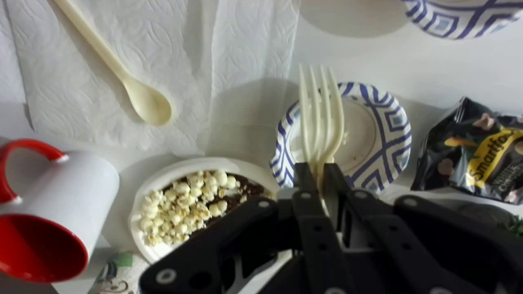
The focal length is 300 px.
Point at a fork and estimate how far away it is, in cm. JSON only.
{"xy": [316, 152], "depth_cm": 16.9}
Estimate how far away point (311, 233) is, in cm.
9.6
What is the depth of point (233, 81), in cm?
31.1
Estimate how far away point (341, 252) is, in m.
0.09
